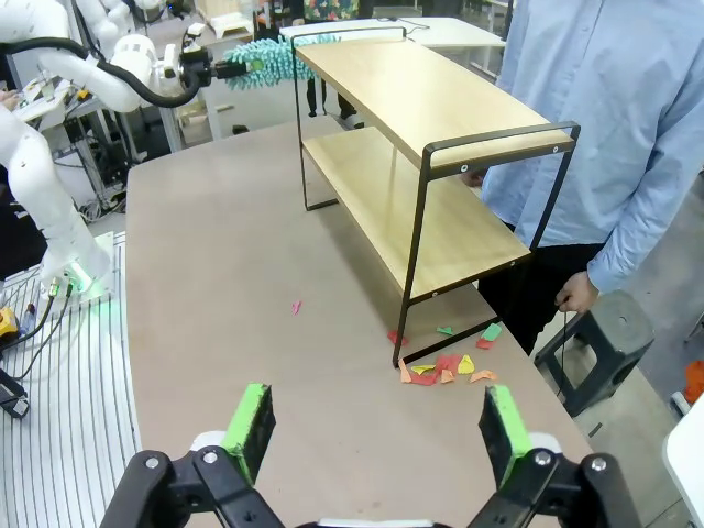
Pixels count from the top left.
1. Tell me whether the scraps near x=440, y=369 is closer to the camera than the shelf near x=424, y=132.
no
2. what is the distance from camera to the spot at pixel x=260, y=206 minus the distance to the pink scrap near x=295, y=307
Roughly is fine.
20 cm
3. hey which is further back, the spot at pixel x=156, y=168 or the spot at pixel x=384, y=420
the spot at pixel x=156, y=168
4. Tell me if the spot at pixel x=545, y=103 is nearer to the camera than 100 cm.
yes
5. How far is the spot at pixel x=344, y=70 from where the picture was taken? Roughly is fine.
49 cm
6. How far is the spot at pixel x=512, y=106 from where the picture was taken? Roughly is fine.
39 cm
